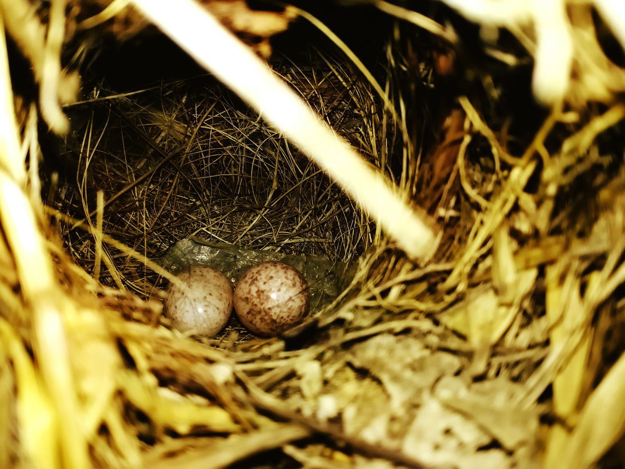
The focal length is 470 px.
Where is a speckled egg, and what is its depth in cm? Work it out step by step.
Position in the image: (271, 298)
Endpoints: (239, 319), (303, 277)
Apparent size = √((303 - 239)² + (319 - 277)²) = 77 px
True size ≈ 1.4 cm
Depth = focal length · true size / apparent size = 470 · 1.4 / 77 = 8.5 cm
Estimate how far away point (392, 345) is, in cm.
6.0
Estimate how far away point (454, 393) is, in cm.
5.4
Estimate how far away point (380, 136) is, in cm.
8.5
